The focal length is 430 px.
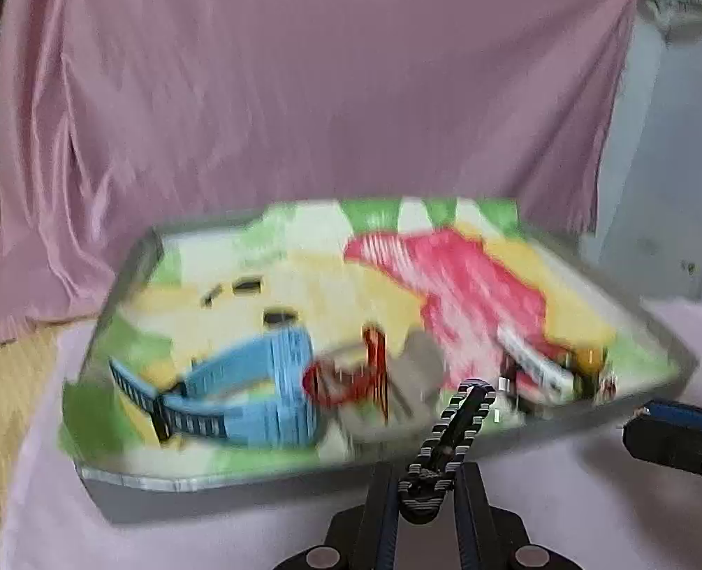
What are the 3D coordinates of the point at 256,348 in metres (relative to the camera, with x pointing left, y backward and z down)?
(0.046, -0.200, 0.029)

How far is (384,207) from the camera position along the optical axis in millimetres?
382

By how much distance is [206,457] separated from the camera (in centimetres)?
17.5

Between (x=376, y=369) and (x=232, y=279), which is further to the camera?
(x=232, y=279)

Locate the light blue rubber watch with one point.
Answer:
(251,394)

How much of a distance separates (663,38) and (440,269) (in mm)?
1410

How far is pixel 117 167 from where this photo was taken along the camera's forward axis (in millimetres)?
768

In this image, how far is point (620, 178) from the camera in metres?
1.231

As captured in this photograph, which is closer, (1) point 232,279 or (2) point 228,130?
(1) point 232,279

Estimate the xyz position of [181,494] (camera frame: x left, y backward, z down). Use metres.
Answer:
(0.066, -0.136, 0.072)

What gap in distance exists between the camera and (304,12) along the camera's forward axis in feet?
2.605

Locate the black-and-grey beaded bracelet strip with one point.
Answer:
[448, 443]

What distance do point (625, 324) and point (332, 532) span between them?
11.54 inches

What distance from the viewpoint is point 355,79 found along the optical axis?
88.6 cm

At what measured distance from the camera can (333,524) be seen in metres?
0.087

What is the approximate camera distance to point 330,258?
0.345 m

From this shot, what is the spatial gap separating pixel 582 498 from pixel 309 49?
0.935 m

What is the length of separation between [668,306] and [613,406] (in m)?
0.256

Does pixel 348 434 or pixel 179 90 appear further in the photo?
pixel 179 90
